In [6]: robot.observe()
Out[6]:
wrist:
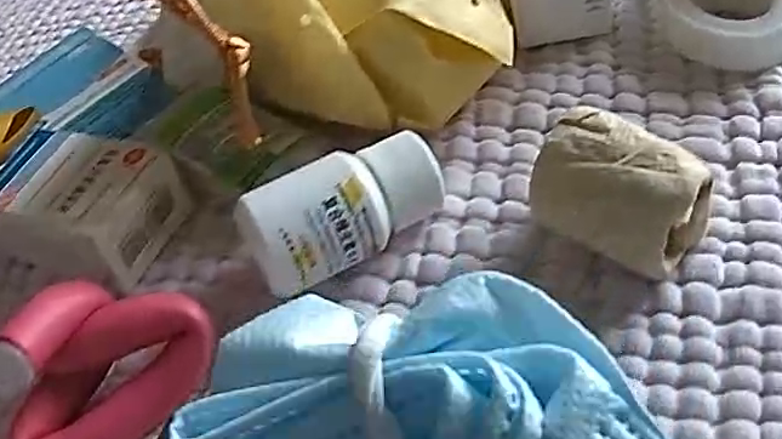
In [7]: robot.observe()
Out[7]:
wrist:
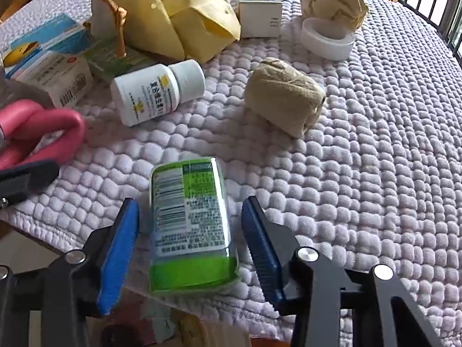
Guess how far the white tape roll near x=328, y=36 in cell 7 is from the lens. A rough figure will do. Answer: 195 millimetres
